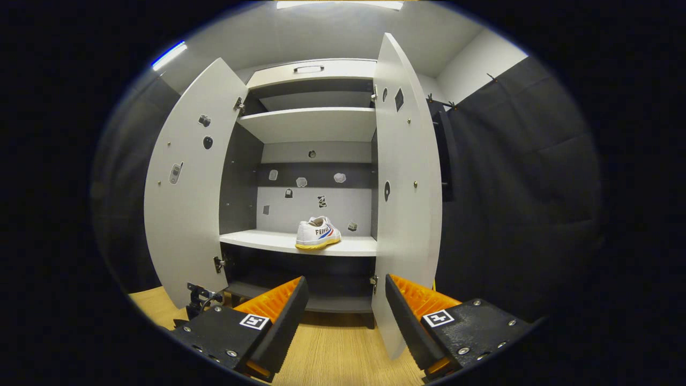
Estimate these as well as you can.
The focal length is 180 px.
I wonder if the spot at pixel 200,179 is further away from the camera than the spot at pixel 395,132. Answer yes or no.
yes
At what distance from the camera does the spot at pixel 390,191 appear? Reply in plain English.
The camera is 32.1 centimeters from the spot at pixel 390,191.
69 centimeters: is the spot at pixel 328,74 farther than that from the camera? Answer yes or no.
no
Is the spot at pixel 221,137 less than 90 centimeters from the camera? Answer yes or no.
yes
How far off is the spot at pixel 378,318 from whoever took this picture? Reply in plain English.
Estimated at 28.9 centimeters.
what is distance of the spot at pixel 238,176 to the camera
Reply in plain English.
Estimated at 54.4 centimeters.
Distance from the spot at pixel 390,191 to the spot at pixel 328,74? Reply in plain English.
It's about 52.9 centimeters.
